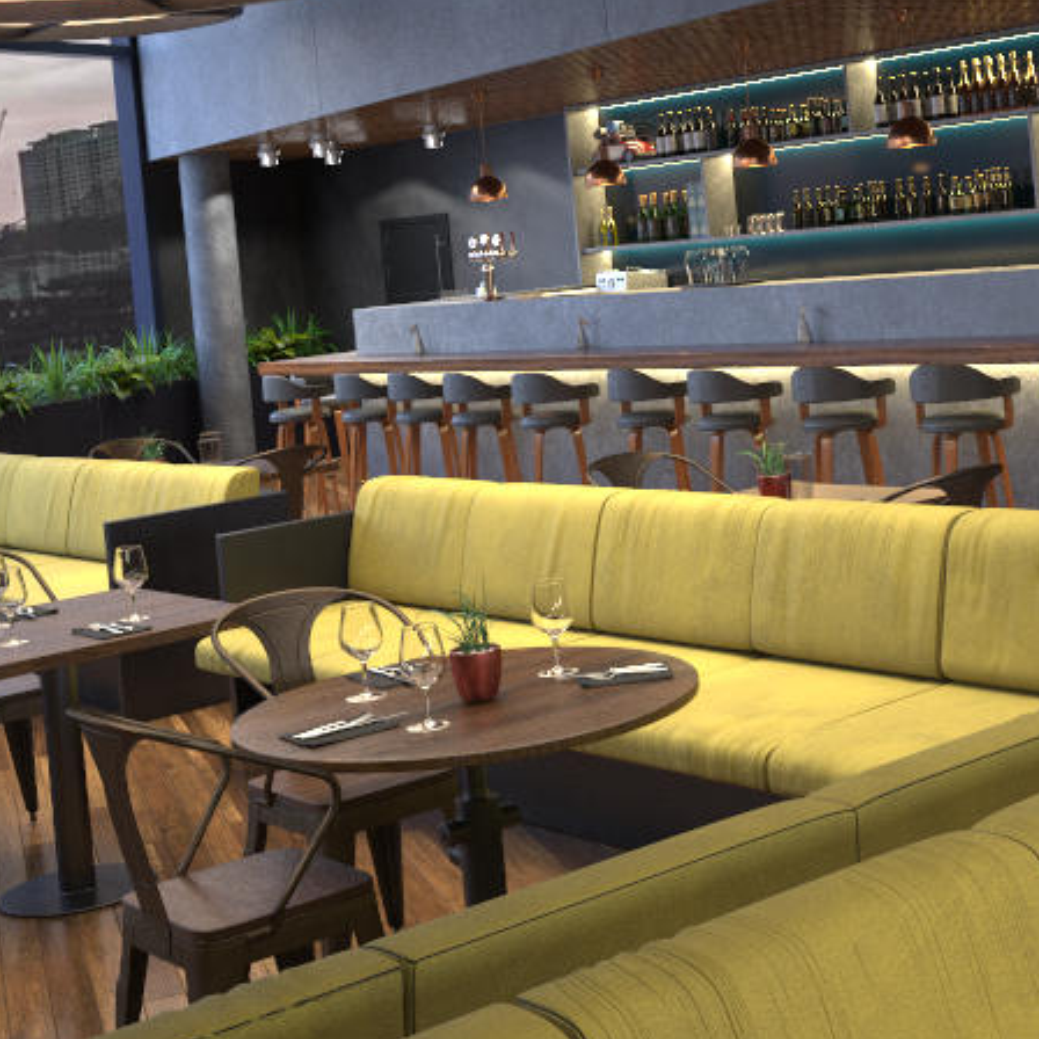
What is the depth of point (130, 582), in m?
5.876
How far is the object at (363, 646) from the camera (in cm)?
456.3
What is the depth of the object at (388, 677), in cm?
473.0
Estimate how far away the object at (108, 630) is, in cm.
575.1
